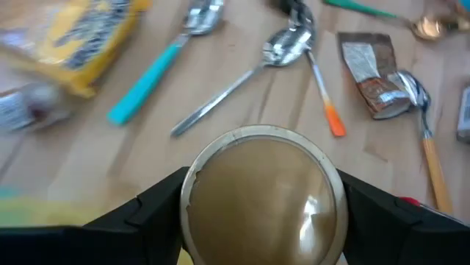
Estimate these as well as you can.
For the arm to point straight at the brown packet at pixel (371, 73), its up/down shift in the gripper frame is 2.6 centimeters up.
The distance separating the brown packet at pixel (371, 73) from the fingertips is 26.8 centimeters.
